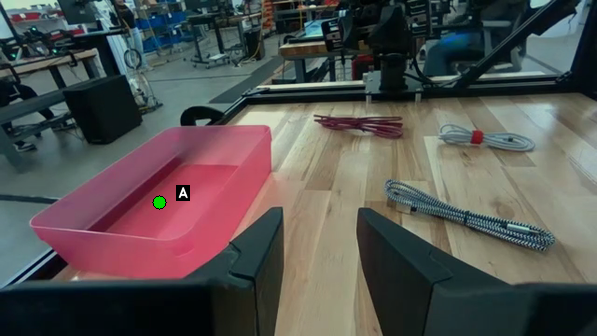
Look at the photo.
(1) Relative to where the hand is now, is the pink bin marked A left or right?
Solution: left
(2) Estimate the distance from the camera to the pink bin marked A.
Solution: approx. 41.9 centimetres
